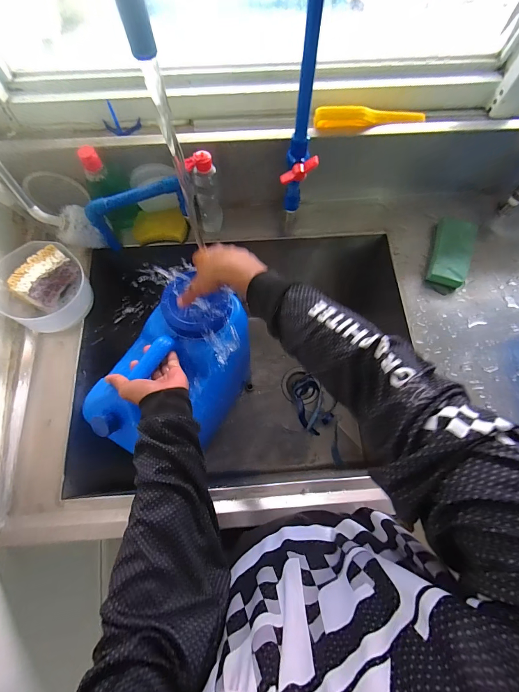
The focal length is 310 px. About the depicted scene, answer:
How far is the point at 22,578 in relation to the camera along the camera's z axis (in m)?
0.484

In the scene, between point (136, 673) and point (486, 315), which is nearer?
point (136, 673)

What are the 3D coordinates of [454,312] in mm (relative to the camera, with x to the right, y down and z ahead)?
(368, -64, 593)

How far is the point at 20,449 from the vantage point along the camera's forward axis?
50.5 cm

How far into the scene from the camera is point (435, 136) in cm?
56.9

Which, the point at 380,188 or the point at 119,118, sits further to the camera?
the point at 380,188

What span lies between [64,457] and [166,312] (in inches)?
11.19

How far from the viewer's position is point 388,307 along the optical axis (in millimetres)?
646

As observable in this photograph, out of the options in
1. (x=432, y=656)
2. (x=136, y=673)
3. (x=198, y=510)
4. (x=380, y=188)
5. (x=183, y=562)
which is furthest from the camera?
(x=380, y=188)

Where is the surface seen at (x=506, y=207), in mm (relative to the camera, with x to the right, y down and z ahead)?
(516, -288, 655)

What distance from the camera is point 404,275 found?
0.618 m

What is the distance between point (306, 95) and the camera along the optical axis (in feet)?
1.418

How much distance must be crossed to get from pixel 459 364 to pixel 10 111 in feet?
2.968

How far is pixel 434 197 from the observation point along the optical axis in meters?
0.639

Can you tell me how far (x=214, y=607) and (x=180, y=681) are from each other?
0.177 ft

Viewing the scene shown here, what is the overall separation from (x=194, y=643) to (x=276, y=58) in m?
0.778

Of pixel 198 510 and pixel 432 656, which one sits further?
pixel 198 510

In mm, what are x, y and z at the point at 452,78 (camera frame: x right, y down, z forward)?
(365, -506, 594)

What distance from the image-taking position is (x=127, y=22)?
0.718 feet

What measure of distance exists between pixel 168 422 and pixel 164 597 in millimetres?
168

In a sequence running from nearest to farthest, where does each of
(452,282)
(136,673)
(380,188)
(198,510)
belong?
1. (136,673)
2. (198,510)
3. (452,282)
4. (380,188)

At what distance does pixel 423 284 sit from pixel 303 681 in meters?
0.615

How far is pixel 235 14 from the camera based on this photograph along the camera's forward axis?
1.596 feet
